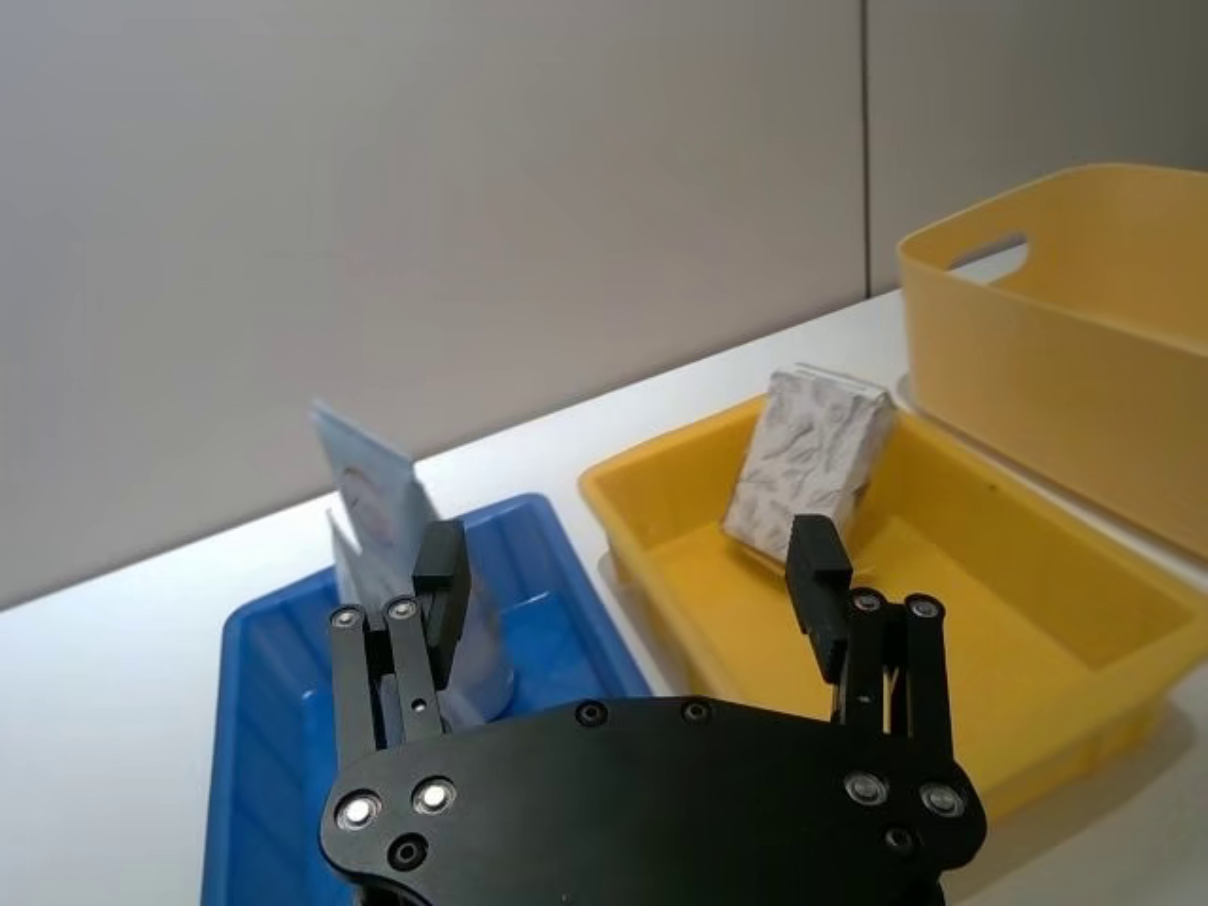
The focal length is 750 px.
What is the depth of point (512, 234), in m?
0.516
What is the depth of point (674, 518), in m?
0.432
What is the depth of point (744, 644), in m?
0.368
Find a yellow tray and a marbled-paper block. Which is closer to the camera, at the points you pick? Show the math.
Yellow tray: at (1071, 633), depth ≈ 32.1 cm
Marbled-paper block: at (823, 425), depth ≈ 37.5 cm
Compare the depths: 32.1 < 37.5
Answer: yellow tray
